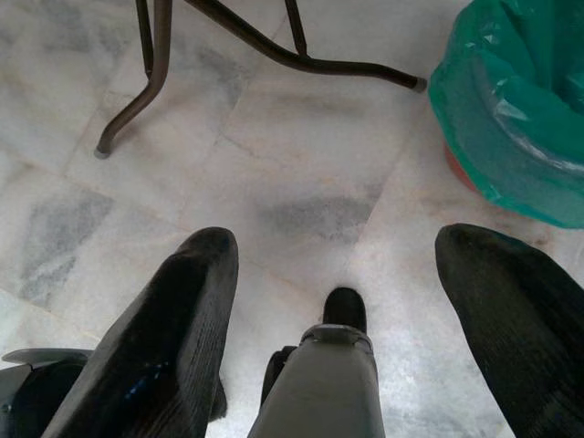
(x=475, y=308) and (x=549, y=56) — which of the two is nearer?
(x=475, y=308)

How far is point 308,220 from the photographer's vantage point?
2.173 feet

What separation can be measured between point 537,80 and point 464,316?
45.8cm

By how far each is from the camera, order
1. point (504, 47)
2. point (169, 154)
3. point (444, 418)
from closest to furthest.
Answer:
1. point (504, 47)
2. point (444, 418)
3. point (169, 154)

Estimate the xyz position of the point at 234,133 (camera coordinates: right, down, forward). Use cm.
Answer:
(-11.2, -15.6, 71.2)

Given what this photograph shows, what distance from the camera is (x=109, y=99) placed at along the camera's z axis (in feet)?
2.559

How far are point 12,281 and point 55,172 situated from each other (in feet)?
0.767

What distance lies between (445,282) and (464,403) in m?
0.605

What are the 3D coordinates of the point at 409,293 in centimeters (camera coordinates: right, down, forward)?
(19.6, 13.3, 61.7)

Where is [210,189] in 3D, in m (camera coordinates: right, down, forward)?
(-0.157, -0.048, 0.701)

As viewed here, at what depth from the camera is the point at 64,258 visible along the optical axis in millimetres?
726

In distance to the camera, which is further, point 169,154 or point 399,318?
point 169,154

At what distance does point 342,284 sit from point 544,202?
0.327m

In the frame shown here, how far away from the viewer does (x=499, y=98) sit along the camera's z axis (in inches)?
14.96

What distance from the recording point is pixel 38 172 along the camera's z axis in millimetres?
774

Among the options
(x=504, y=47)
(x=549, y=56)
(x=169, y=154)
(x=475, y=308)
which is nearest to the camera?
(x=475, y=308)

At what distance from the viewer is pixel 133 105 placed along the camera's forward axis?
1.998 ft

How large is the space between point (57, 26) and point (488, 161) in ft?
3.174

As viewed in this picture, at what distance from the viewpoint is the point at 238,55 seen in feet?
2.426

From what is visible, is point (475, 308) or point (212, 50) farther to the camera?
point (212, 50)

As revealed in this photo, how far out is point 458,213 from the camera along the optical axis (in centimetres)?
63.0

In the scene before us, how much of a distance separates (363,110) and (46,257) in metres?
0.686

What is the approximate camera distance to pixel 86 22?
841 millimetres
